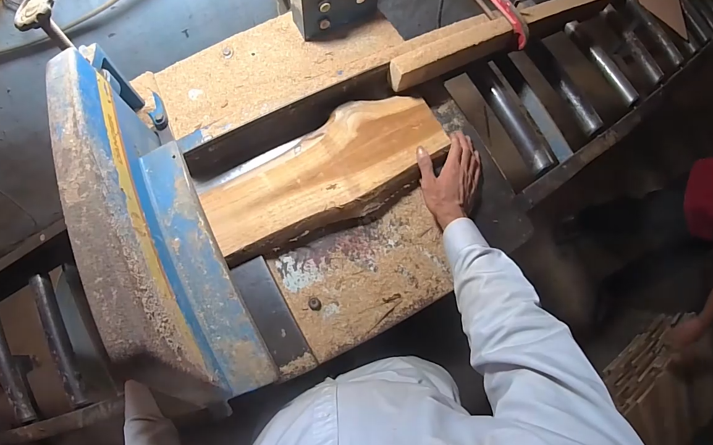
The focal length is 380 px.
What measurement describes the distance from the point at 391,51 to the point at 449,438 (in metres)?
0.677

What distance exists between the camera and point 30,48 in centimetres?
67.1

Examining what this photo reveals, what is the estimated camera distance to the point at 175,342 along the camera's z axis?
0.355 meters

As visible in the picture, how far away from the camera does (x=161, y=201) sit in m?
0.488

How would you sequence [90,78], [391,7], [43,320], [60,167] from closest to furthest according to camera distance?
[60,167] < [90,78] < [43,320] < [391,7]

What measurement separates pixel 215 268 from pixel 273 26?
0.558 metres

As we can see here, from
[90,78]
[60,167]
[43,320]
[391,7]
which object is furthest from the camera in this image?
[391,7]

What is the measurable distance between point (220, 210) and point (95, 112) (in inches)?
10.90

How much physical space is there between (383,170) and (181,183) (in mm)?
333

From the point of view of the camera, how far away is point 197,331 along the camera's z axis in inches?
17.16

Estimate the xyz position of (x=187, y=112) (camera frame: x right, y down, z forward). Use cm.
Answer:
(-33.9, -21.7, 68.9)

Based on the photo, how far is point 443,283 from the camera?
2.179 feet

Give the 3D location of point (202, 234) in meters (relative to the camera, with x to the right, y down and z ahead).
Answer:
(-0.206, 0.020, 0.483)

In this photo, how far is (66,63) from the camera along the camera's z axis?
0.339m

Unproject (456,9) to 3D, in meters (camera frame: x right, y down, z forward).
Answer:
(0.529, -1.039, 1.641)

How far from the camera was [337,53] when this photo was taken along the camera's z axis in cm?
73.7

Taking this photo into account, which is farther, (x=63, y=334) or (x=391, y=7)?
(x=391, y=7)

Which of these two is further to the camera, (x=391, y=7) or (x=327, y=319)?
(x=391, y=7)

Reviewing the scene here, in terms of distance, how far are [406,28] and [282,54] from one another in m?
0.955

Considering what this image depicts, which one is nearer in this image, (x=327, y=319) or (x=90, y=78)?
(x=90, y=78)

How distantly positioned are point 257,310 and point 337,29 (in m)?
0.582

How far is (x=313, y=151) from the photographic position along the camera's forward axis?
0.650m

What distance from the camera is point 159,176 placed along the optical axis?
49.6cm
